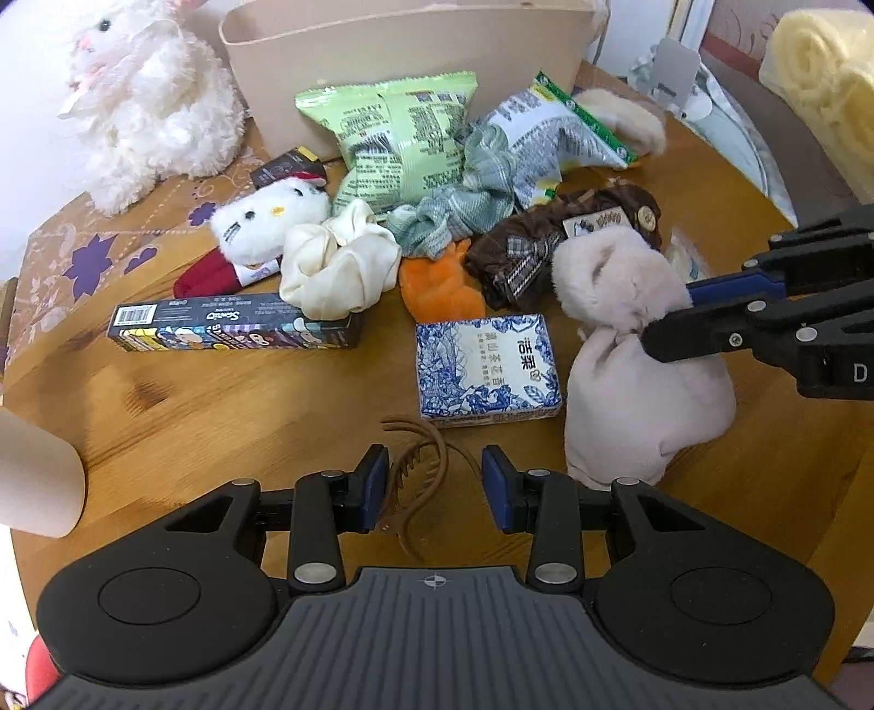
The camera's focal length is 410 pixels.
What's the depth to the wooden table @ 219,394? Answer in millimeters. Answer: Its depth is about 200 mm.
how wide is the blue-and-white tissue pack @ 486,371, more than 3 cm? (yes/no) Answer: yes
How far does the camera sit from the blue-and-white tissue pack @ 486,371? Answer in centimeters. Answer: About 17.8 cm.
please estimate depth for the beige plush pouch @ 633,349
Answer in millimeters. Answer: The camera is 155 mm from the beige plush pouch @ 633,349.
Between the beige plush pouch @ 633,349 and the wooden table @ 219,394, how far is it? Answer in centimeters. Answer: Looks like 20.5 cm.
